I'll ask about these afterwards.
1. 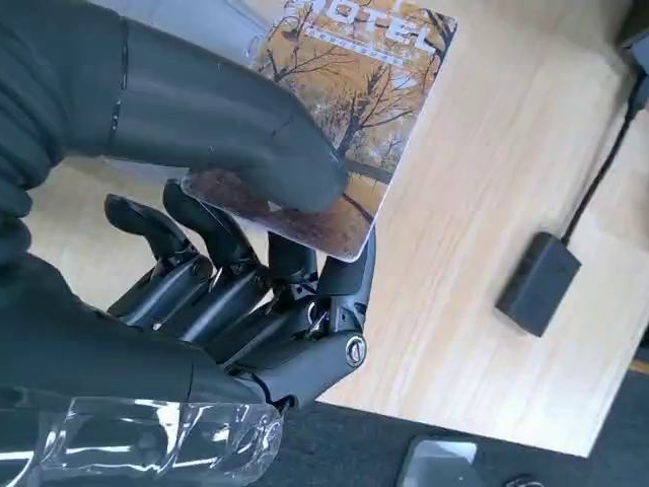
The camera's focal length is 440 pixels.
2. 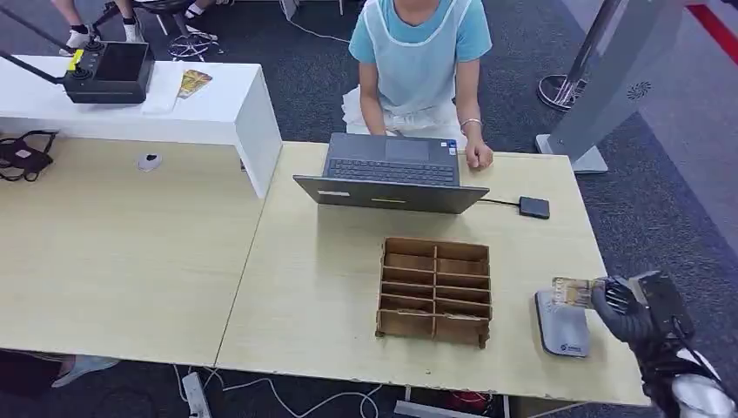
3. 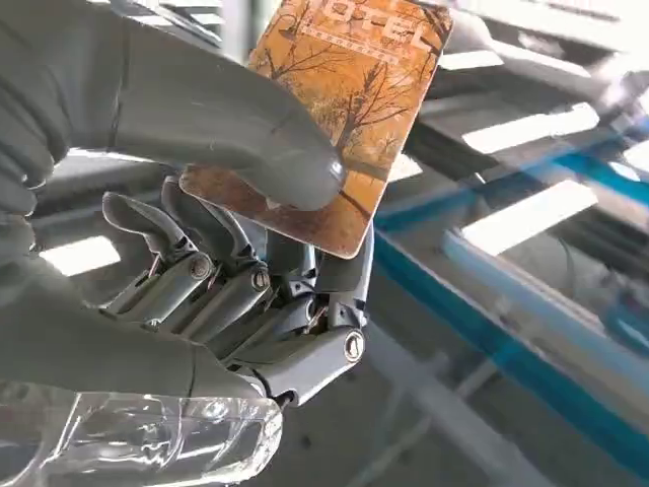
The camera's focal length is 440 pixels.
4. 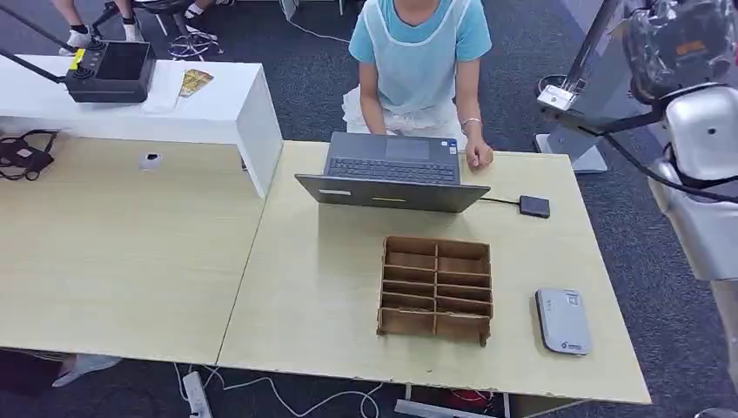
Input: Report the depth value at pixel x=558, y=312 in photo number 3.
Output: 81.5 inches
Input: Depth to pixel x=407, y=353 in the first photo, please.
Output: 11.8 inches
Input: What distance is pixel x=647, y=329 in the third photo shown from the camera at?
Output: 68.1 inches
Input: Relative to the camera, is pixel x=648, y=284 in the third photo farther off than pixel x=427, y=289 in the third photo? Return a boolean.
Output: False
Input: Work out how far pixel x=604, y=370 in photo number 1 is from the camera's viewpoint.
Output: 16.8 inches
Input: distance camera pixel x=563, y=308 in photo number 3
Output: 81.0 inches
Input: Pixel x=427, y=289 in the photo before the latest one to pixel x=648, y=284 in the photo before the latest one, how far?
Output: 37.8 inches
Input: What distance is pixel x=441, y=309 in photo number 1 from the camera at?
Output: 12.1 inches
